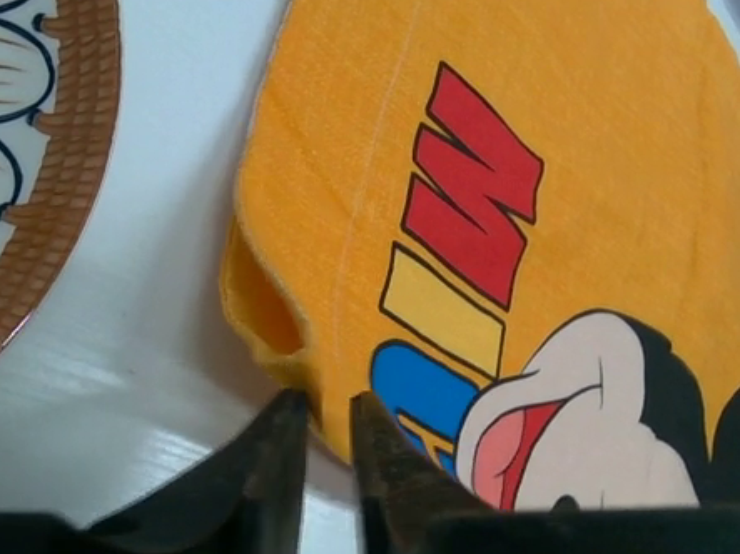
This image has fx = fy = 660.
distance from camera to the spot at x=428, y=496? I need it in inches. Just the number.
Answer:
3.3
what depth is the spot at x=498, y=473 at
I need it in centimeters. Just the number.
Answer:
25.8
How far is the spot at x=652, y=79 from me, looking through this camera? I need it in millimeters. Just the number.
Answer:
400
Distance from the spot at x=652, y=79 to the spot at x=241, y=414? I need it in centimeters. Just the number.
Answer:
33.6
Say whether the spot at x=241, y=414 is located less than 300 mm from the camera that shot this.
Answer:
Yes
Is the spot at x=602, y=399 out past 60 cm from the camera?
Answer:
No
